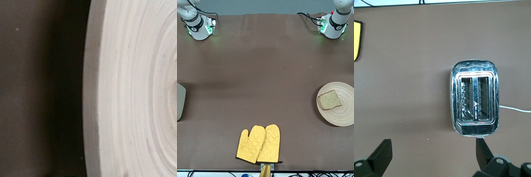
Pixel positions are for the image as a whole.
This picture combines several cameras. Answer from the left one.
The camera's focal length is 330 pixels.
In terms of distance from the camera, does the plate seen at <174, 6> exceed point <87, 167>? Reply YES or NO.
YES
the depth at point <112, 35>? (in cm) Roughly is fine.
14 centimeters
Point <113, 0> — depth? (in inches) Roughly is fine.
5 inches
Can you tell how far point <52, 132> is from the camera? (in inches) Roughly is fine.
7 inches
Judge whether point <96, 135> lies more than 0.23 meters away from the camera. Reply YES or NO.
NO
